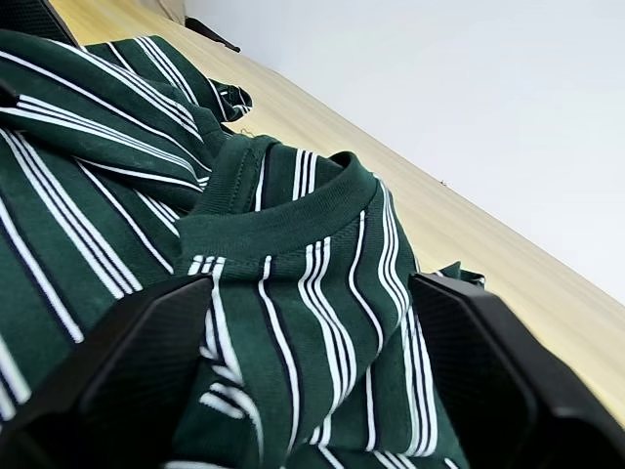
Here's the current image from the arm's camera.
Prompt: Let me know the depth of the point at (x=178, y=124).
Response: The point at (x=178, y=124) sits about 19.5 centimeters away.

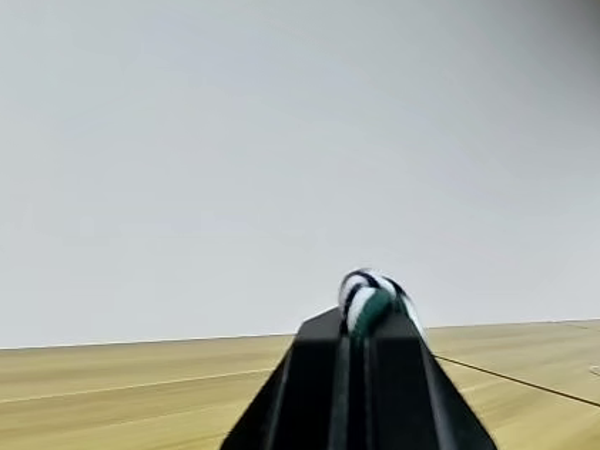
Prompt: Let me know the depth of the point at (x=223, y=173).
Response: The point at (x=223, y=173) sits about 85.8 centimeters away.

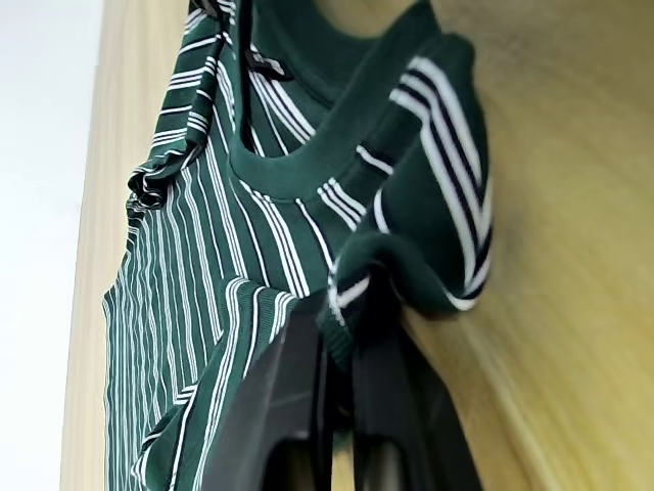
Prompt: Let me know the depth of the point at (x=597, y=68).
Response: The point at (x=597, y=68) sits about 6.9 centimeters away.

